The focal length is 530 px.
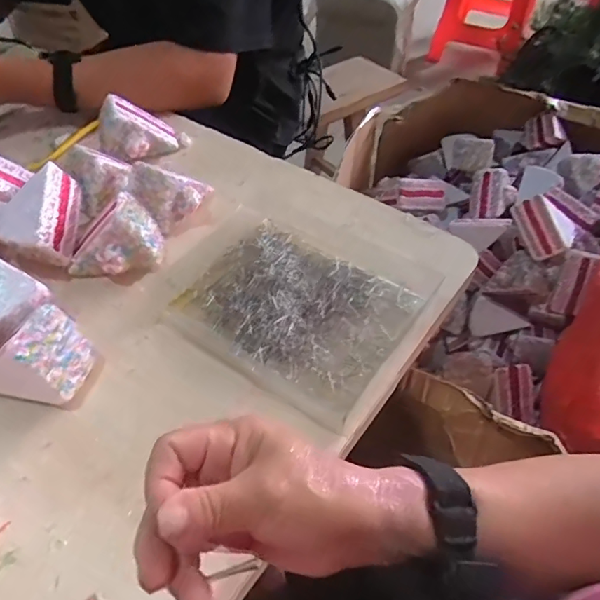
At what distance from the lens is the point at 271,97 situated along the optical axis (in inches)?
41.01

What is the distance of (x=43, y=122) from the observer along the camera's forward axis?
2.421 feet

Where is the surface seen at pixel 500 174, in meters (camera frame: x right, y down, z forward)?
(0.372, -0.234, 0.981)

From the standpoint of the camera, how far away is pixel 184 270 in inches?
21.86

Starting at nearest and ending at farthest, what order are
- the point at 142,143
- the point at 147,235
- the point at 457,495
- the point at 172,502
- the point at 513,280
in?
1. the point at 172,502
2. the point at 457,495
3. the point at 147,235
4. the point at 142,143
5. the point at 513,280

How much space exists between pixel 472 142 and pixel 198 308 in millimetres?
733

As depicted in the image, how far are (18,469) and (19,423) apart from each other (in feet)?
0.126

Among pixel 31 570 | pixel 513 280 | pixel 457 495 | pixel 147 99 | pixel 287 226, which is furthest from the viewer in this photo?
pixel 513 280

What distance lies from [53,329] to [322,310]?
0.224 metres

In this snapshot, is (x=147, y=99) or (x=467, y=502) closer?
(x=467, y=502)

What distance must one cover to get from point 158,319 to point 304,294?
0.138 m

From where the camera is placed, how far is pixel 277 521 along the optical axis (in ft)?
0.795

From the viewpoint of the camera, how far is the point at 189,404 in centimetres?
42.9

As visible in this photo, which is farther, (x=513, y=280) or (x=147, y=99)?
(x=513, y=280)

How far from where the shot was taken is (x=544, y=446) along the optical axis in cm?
53.3

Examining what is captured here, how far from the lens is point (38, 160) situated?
2.223 feet

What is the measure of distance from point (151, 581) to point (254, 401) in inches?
7.97

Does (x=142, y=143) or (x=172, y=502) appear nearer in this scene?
(x=172, y=502)

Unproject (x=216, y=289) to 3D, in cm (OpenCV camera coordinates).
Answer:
(-7.9, -1.0, 50.1)

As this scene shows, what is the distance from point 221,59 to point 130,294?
411 millimetres

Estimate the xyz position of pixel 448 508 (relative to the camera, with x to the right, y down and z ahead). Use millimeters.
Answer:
(78, 110, 279)

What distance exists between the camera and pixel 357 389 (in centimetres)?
43.8

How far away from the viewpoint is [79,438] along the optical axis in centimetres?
41.3
